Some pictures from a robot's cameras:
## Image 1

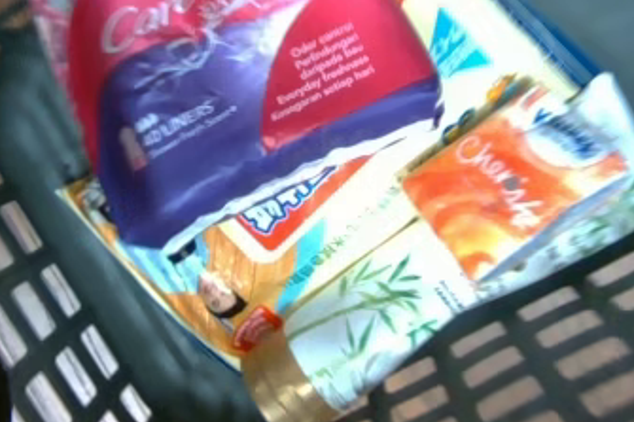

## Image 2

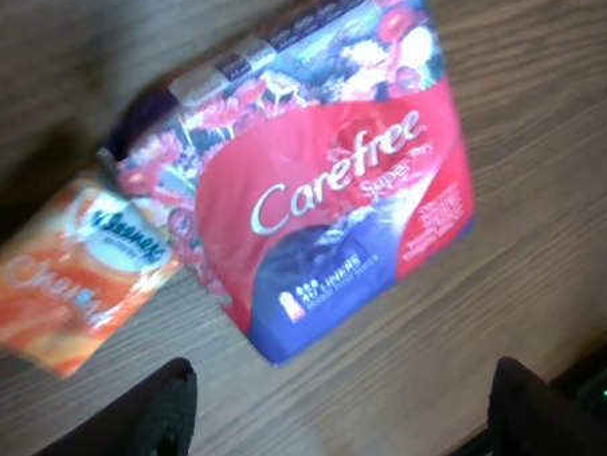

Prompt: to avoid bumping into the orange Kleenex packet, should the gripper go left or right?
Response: Right

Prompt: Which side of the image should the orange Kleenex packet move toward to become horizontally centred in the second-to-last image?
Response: Left

